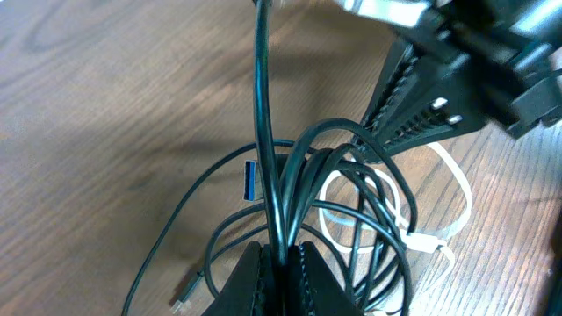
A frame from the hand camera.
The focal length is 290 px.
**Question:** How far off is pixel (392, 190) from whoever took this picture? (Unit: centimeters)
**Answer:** 30.6

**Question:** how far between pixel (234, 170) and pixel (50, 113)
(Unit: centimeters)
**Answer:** 22.6

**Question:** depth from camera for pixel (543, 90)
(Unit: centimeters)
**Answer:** 13.1

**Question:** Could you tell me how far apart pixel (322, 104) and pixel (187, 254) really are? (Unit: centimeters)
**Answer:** 22.3

